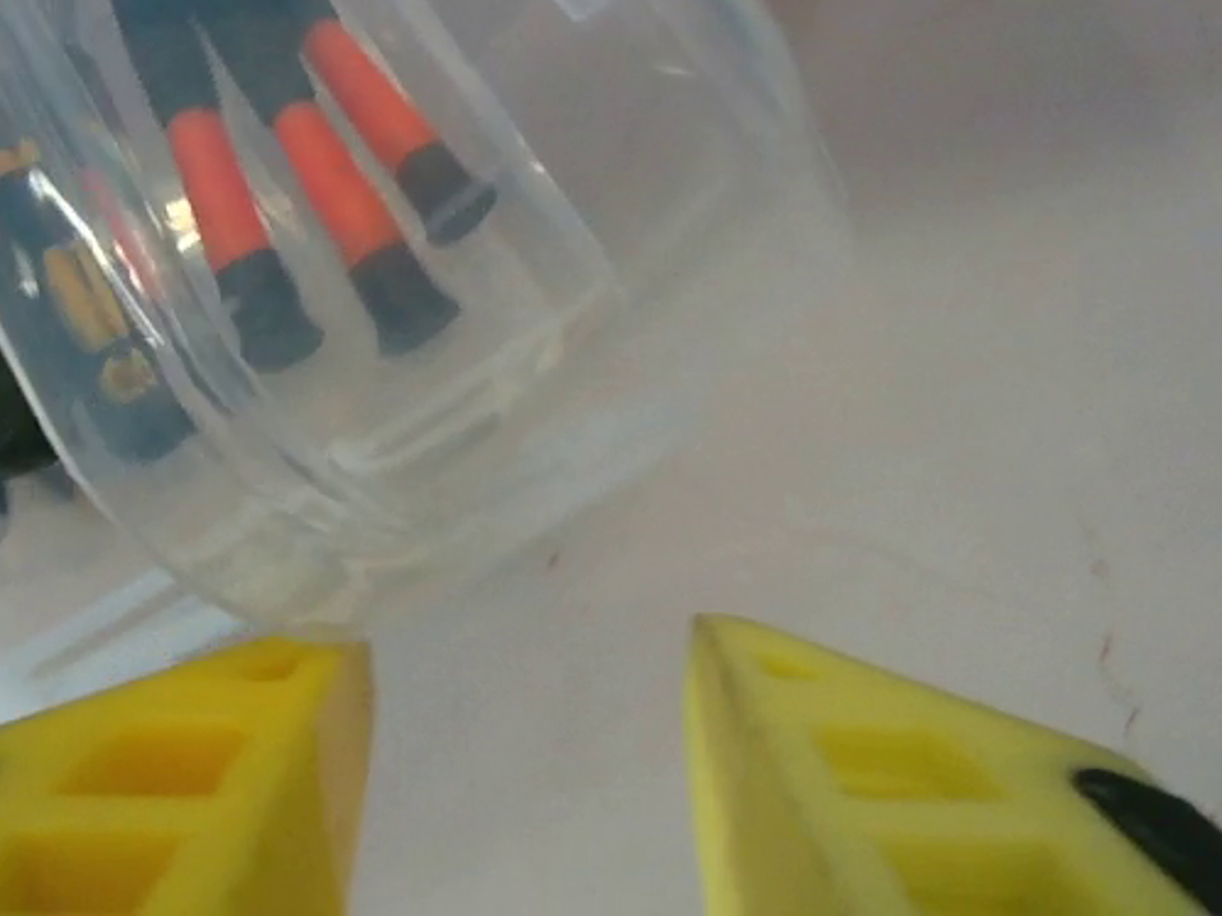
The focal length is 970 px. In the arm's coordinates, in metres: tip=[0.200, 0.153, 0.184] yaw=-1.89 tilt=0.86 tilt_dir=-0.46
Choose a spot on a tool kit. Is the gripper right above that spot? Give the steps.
Tool kit: pixel (135, 353)
Spot straight below the gripper: (426, 695)
Gap right in the image: about -0.083 m
Gap up in the image: about 0.084 m
Image right, in the arm's axes = (cos(yaw), sin(yaw)) = (cos(-1.89), sin(-1.89)) = (-0.314, -0.949)
Image up, in the arm's axes = (-sin(yaw), cos(yaw)) = (0.949, -0.314)
Move = gap right * image right + gap up * image up = -0.083 * (-0.314, -0.949) + 0.084 * (0.949, -0.314) = (0.106, 0.052) m
New position = tip + move = (0.200, 0.153) + (0.106, 0.052) = (0.306, 0.205) m
Distance to move = sqrt(0.106^2 + 0.052^2) = 0.118 m
Lined up (within 0.02 m)? 0.118 >= 0.02, so no
